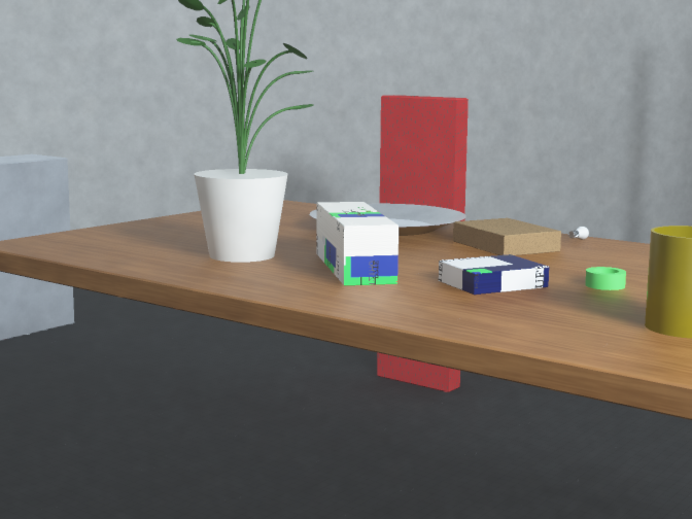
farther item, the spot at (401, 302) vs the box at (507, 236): box at (507, 236)
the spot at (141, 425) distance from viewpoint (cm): 288
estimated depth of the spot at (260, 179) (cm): 139
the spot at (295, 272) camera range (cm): 136
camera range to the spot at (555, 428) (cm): 286
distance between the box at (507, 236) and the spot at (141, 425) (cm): 168
